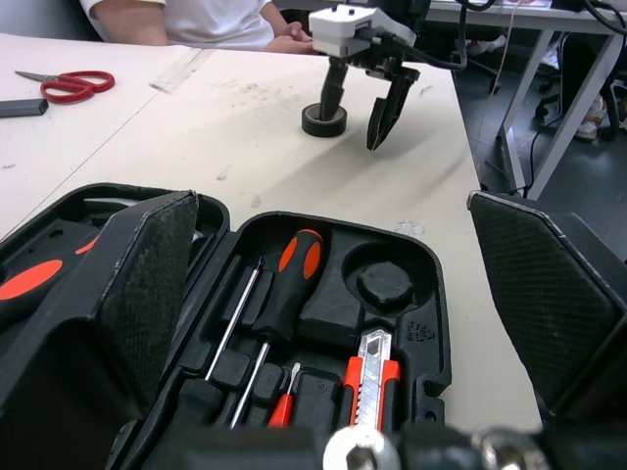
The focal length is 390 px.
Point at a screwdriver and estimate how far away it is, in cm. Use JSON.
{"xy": [299, 263], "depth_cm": 24.7}
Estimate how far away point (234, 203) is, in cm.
34.1
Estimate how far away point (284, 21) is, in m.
0.921
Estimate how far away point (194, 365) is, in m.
0.200
